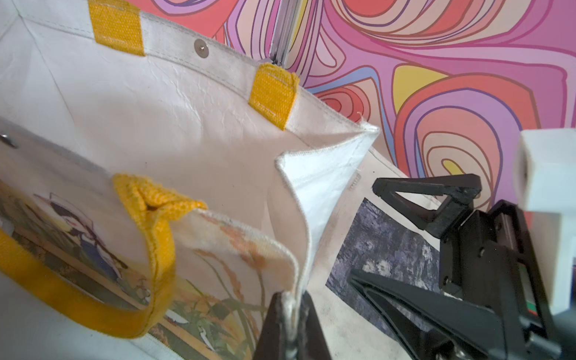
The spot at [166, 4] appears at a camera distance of 41.0 cm.
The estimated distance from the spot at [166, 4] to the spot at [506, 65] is 56.7 cm.
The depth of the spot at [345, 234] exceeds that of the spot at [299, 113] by 21.7 cm.
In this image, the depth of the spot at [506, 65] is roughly 38.4 cm.
